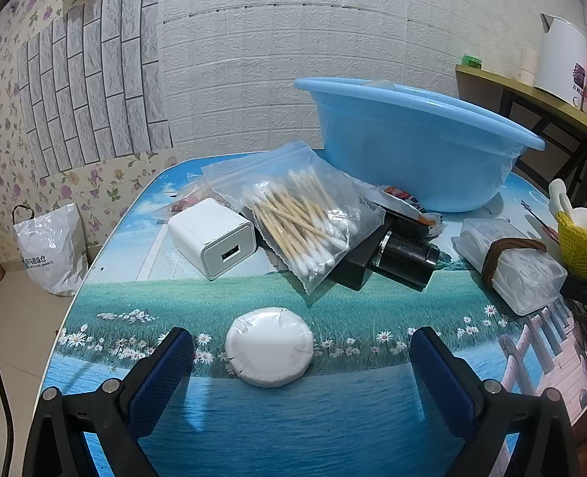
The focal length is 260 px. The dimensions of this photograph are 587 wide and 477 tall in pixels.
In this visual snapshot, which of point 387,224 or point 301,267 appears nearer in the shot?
point 301,267

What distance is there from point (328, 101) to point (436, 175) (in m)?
0.098

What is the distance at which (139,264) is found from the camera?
6.21 inches

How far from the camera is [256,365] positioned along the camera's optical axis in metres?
0.097

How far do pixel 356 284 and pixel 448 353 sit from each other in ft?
0.211

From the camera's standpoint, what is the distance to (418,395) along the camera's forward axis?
0.286ft

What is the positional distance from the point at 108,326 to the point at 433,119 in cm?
23.1

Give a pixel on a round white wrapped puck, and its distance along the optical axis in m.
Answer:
(269, 357), 0.100 m

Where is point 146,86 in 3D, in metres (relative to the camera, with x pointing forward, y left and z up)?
(0.563, 0.425, 0.447)

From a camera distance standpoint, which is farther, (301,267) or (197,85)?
(197,85)

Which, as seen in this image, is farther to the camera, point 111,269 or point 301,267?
point 111,269

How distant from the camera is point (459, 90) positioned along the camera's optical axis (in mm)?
624

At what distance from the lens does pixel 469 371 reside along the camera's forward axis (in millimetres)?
62

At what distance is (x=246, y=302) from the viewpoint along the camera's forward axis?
13.2 cm

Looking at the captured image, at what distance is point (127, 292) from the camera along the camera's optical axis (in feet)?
0.451

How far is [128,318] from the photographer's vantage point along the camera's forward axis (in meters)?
0.122

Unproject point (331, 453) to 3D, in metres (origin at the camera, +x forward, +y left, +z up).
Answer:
(0.072, -0.014, -0.081)

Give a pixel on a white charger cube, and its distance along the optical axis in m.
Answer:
(212, 237), 0.136 m

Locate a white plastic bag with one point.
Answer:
[51,249]

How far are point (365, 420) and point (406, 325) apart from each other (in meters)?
0.054

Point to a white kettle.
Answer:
(560, 59)
